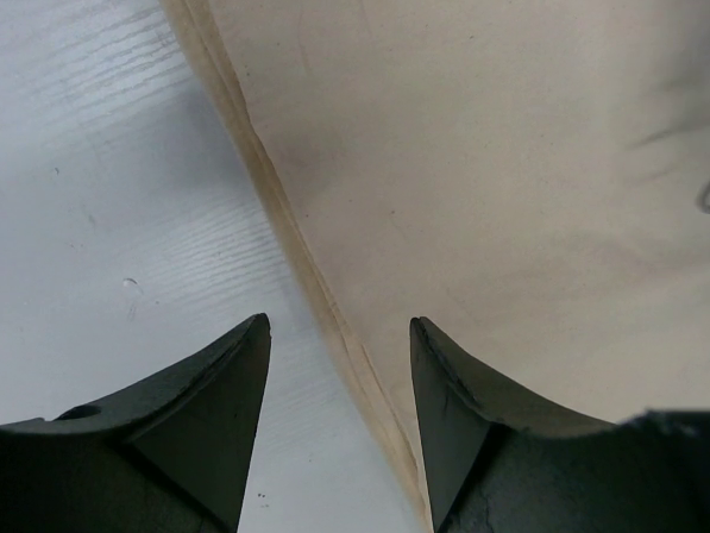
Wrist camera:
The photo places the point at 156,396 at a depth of eight centimetres.
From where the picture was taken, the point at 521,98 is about twenty-one centimetres away.
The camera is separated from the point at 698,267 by twenty-nine centimetres.
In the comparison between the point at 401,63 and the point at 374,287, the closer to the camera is the point at 401,63.
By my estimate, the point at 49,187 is nineteen centimetres from the camera.
